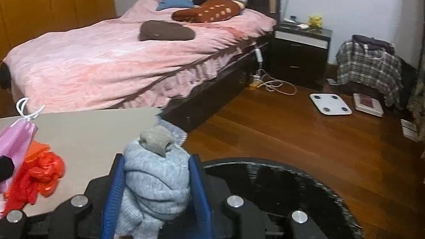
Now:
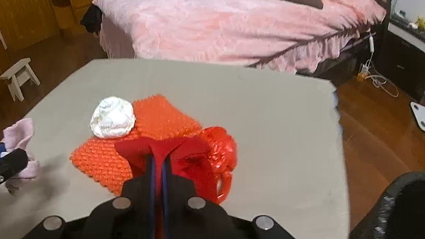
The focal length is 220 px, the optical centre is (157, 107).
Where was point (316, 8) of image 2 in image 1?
[185, 40]
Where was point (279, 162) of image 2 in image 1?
[91, 169]
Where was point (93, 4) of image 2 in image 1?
[4, 62]
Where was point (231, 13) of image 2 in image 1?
[99, 64]
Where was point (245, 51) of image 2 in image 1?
[110, 94]
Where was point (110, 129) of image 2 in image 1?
hidden
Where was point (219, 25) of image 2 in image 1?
[88, 77]
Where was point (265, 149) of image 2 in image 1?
[85, 162]
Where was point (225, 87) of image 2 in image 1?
[72, 127]
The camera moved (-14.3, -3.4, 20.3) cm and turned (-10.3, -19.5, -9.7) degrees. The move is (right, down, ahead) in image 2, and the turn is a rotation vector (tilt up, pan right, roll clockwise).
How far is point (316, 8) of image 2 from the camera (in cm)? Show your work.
Same point in image 1: (185, 40)
Lens distortion: too large to triangulate
Depth by eye ≈ 72.4 cm
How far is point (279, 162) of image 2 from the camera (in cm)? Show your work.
Same point in image 1: (91, 169)
Lens distortion: too large to triangulate
Depth by eye ≈ 22.9 cm
